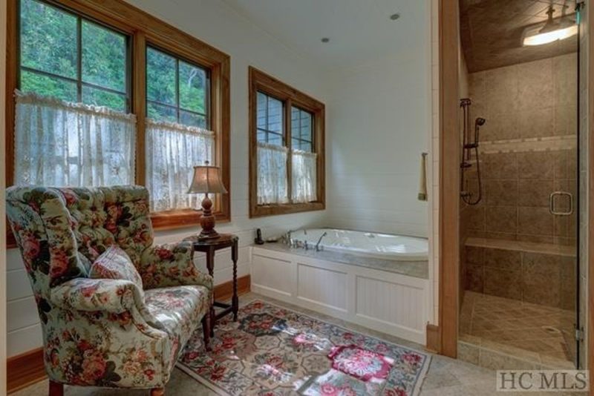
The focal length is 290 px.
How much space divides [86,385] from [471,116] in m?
3.92

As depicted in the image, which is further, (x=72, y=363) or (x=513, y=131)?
(x=513, y=131)

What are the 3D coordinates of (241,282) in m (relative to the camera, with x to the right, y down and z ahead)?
(-0.58, 0.88, 3.01)

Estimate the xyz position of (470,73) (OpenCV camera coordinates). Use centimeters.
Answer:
(200, -144, 334)

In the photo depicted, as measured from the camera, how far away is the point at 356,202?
4238 millimetres

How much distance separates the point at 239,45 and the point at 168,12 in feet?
2.54

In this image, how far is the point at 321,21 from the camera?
3031 millimetres

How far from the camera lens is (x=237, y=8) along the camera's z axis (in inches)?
113

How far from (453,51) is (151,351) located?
7.69ft

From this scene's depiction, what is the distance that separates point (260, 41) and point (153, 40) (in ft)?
4.19

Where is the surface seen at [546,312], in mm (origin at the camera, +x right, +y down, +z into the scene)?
(2071, 951, 2398)

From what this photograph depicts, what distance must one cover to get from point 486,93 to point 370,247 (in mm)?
2194

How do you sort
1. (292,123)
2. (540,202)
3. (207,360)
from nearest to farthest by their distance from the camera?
(207,360)
(540,202)
(292,123)

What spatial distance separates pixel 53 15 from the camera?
1878 millimetres

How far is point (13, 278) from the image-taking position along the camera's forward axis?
5.40 feet

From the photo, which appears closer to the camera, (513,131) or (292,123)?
(513,131)

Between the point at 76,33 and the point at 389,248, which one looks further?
the point at 389,248

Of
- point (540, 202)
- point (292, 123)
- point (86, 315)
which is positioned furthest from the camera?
point (292, 123)

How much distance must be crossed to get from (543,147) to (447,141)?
75.3 inches

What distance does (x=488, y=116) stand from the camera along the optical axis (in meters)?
3.25

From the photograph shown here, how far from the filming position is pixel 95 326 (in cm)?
123

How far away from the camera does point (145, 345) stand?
4.01 ft

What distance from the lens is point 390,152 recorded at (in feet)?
12.8
